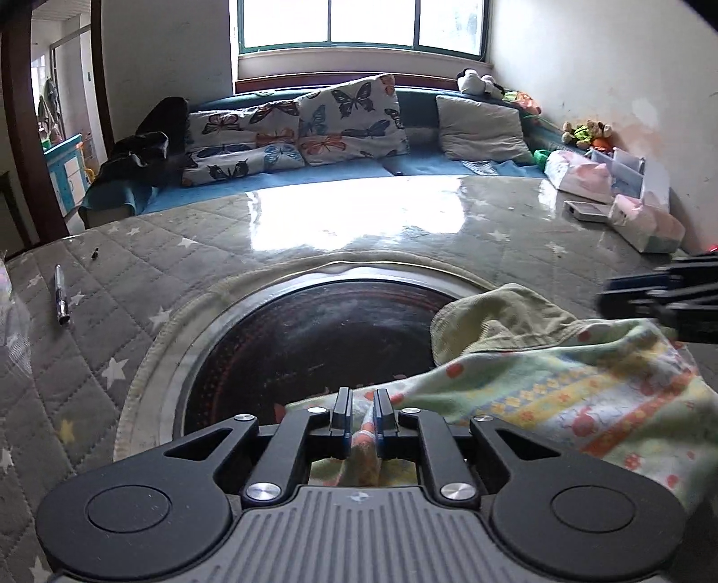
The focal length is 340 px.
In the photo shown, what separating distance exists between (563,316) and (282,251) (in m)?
0.249

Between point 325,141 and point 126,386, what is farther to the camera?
point 325,141

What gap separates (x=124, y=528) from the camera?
40 millimetres

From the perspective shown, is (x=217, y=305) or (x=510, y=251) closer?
(x=217, y=305)

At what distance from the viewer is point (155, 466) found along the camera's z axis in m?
0.062

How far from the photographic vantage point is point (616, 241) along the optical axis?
367mm

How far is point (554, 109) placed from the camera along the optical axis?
175.0 centimetres

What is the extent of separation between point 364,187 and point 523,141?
1.918m

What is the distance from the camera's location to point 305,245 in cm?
31.4

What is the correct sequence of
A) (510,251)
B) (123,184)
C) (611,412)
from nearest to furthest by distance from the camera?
(611,412), (510,251), (123,184)

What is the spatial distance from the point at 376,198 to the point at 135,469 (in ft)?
1.295

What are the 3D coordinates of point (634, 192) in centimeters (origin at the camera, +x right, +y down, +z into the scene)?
(136.4, -61.8, 116.5)

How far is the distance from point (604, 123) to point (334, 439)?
2336mm

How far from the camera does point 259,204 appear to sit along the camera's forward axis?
38.8cm

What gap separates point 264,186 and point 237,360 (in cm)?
124.8

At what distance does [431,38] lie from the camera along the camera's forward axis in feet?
6.689

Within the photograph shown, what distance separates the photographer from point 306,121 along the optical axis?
4.904 ft

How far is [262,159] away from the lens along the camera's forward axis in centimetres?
139.7

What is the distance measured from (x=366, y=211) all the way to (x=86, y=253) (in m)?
0.363

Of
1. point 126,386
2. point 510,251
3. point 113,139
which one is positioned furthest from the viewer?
point 113,139

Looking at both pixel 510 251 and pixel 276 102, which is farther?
pixel 276 102

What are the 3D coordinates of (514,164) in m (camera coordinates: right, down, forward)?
(0.857, -0.855, 1.603)

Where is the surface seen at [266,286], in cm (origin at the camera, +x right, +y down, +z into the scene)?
(-7.9, -2.5, 26.9)
